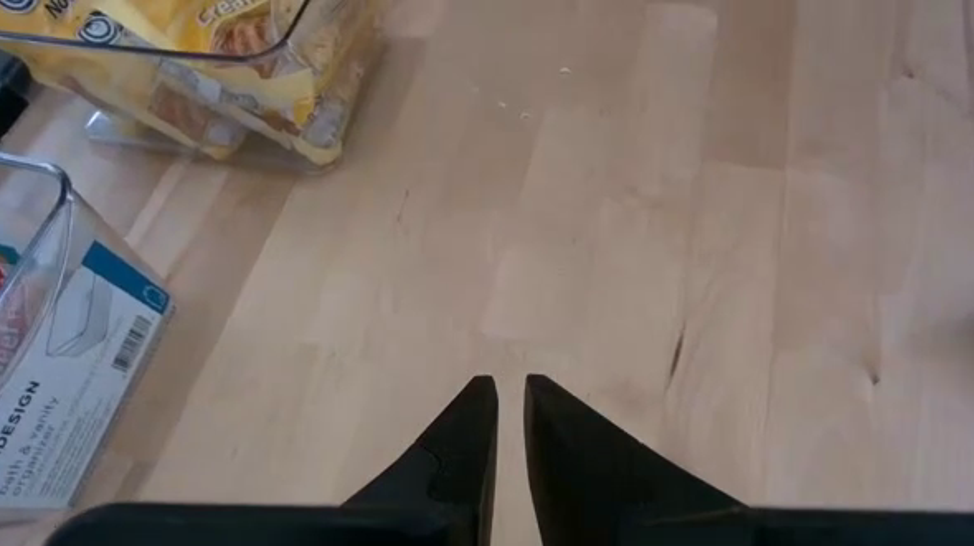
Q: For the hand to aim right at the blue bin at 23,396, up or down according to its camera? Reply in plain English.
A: To line up on the blue bin at 23,396, the camera view shows the gripper should go down.
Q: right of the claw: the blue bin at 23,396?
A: No
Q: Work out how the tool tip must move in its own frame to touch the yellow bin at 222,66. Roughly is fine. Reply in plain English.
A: The hand-frame displacement from the fingertips to the yellow bin at 222,66 is 13 centimeters to the left, 8 centimeters up and 19 centimeters forward.
